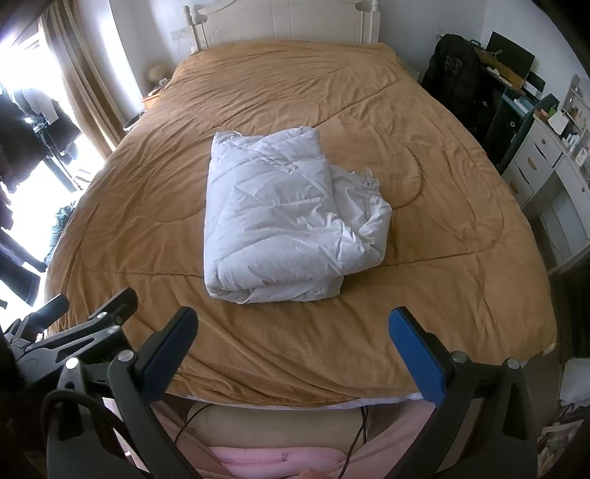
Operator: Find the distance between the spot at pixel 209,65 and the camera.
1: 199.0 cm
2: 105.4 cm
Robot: 2: 105.4 cm
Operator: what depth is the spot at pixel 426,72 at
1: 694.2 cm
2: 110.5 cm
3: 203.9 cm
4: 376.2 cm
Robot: 2: 110.5 cm
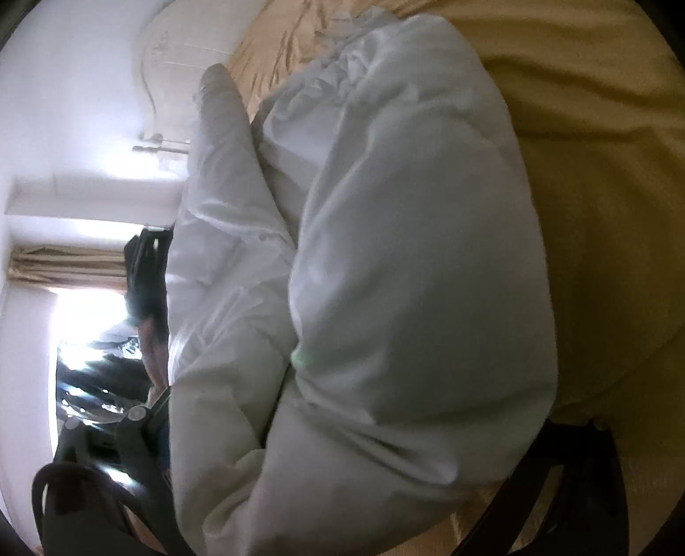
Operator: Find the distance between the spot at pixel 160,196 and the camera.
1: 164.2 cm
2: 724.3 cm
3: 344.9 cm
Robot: 1: 164.2 cm
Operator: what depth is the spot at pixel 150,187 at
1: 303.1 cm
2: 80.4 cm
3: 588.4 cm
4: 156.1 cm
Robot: 4: 156.1 cm
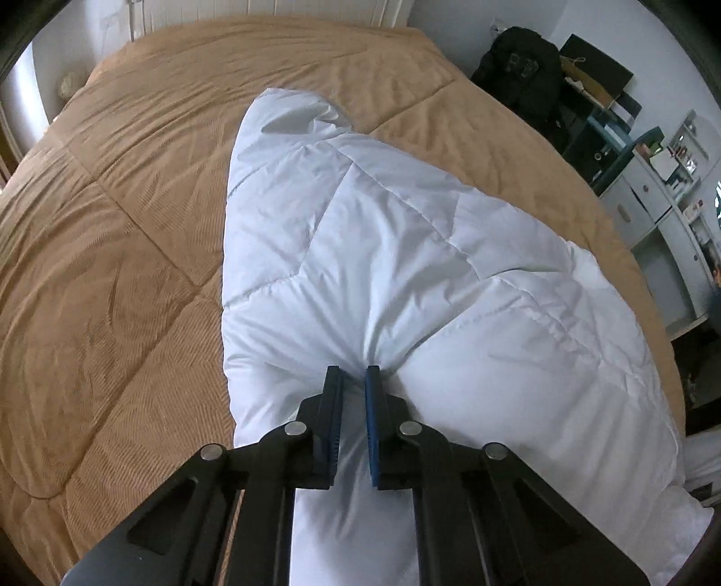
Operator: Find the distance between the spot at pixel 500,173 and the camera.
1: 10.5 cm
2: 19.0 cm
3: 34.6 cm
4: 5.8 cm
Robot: 3: 34.6 cm
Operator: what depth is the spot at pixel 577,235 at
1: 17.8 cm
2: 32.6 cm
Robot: 2: 32.6 cm
